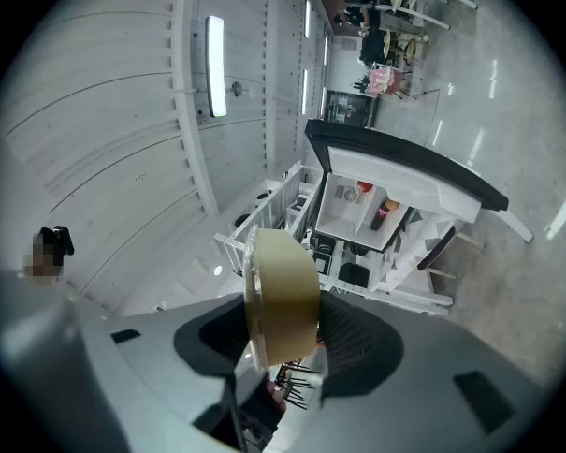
**What's the distance from my viewpoint to the point at x=167, y=290?**
5 feet

**Locate any container with one point.**
x=283, y=295

**Where in the image can you see a fridge?**
x=381, y=200

**Now determine: the point at x=317, y=100 or the point at x=179, y=261, which is farther from the camera?**
The point at x=317, y=100

